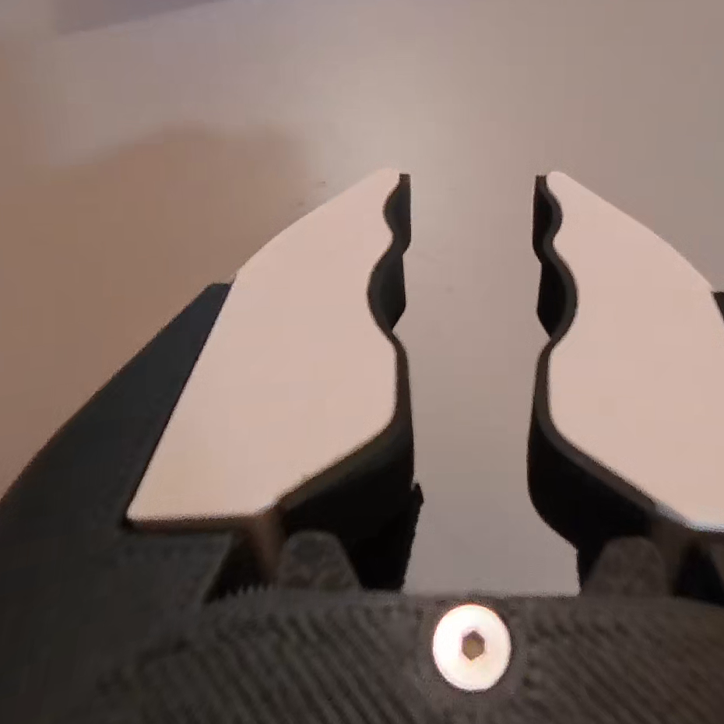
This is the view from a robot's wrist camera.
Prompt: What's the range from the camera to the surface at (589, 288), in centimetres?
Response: 9.1 centimetres

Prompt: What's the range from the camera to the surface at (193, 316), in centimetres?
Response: 9.5 centimetres

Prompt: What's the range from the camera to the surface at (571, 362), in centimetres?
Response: 8.1 centimetres

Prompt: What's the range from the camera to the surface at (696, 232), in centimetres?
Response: 23.4 centimetres

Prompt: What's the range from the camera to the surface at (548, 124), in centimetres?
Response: 26.2 centimetres

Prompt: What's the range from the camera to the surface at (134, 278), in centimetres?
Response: 24.7 centimetres

